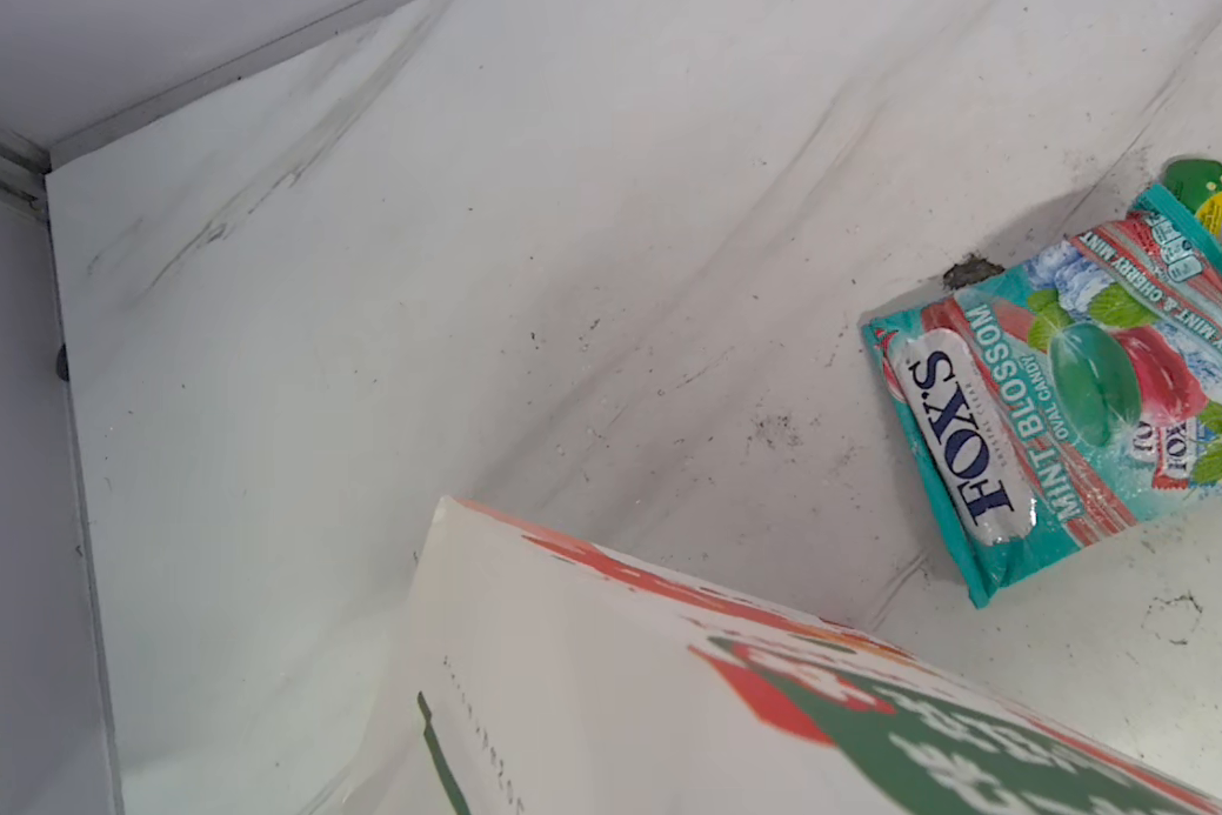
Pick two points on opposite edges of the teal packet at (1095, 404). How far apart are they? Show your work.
Real size ≈ 11.7 cm
Opposite edges: (1037, 254), (1142, 522)
Size in the image = √((1142 − 1037)² + (522 − 254)²) = 288 px
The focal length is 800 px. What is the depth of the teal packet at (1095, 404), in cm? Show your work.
Depth = focal length × real size / size in the image = 800 × 11.7 / 288 = 32.5 cm
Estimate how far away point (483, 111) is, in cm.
46.7
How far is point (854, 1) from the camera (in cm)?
42.9
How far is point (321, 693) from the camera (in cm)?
43.2
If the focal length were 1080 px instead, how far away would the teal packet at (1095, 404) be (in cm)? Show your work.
Depth = focal length × real size / size in the image = 1080 × 11.7 / 288 = 43.9 cm
